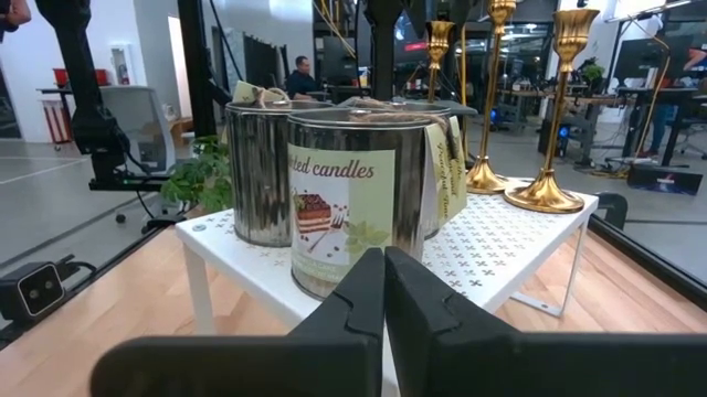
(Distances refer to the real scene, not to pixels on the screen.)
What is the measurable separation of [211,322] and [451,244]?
214mm

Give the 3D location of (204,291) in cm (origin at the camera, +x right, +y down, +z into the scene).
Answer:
(-12.1, 7.6, 29.7)

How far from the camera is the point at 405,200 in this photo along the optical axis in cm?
16.4

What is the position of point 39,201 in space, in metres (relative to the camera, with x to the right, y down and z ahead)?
(-2.656, 0.011, 3.030)

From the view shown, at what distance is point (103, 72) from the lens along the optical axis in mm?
4231

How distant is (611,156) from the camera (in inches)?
165.60

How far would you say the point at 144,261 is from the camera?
500 mm

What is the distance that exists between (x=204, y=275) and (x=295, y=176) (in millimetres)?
168

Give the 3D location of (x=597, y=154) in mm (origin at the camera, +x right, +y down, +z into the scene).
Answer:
(3033, -554, 4364)

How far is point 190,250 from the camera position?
272 millimetres

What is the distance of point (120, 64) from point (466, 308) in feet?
17.452

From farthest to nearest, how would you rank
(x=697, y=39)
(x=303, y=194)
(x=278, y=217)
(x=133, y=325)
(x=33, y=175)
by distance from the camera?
(x=33, y=175)
(x=697, y=39)
(x=133, y=325)
(x=278, y=217)
(x=303, y=194)

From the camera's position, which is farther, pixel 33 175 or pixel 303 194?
pixel 33 175

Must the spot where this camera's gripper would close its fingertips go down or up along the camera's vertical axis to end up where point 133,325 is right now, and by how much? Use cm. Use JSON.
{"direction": "down", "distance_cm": 11.3}

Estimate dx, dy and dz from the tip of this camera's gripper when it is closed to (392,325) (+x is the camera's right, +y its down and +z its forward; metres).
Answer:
(0.000, 0.013, -0.019)

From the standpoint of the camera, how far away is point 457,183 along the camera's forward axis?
0.183 m

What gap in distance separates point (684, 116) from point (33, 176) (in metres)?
6.563

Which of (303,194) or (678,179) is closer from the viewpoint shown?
(303,194)

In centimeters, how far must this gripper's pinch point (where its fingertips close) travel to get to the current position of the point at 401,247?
6.4

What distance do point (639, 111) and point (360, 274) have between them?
15.229ft

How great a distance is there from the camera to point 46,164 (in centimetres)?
405.9

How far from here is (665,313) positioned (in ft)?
1.292

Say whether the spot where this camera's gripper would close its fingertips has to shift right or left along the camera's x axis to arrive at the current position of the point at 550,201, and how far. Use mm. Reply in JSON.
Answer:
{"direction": "right", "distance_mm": 164}

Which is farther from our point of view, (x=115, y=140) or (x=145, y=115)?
(x=145, y=115)

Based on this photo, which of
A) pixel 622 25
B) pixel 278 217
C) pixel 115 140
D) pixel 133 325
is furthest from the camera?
pixel 622 25

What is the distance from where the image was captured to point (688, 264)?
7.341 feet
